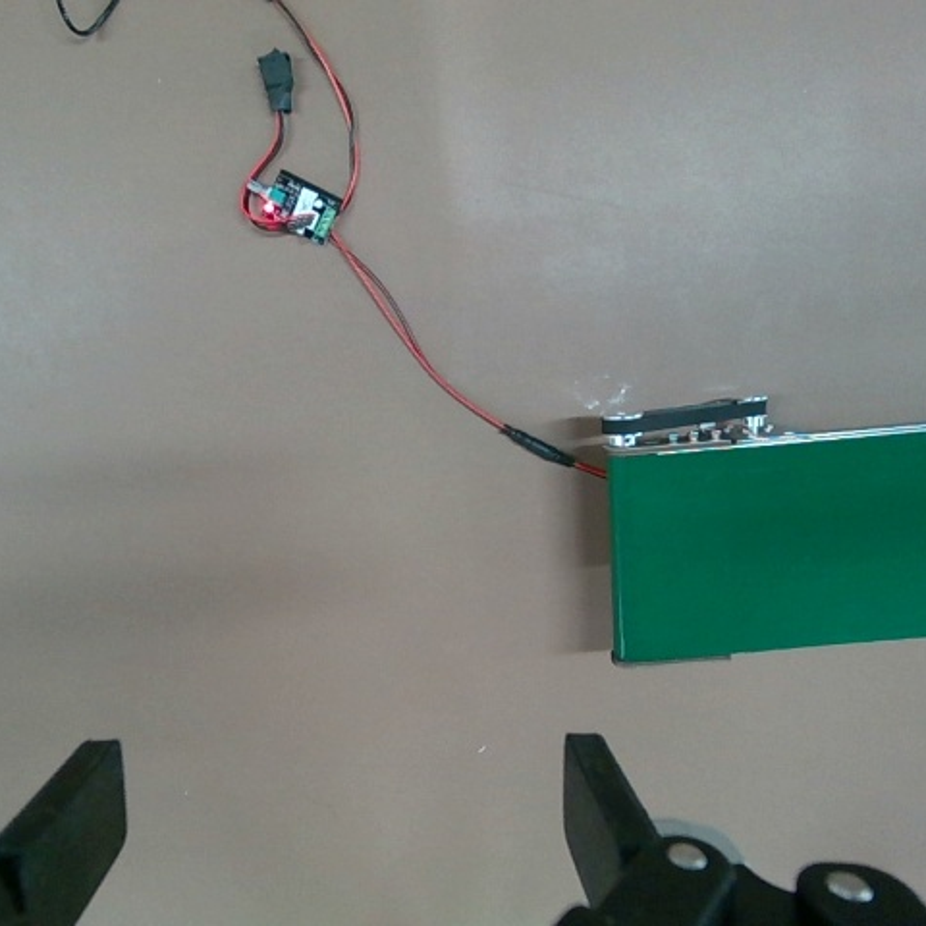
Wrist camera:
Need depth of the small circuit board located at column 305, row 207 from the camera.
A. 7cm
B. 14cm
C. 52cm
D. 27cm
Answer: C. 52cm
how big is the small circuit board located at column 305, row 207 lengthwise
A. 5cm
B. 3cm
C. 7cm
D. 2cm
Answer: A. 5cm
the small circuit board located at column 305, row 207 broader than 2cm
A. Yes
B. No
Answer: A. Yes
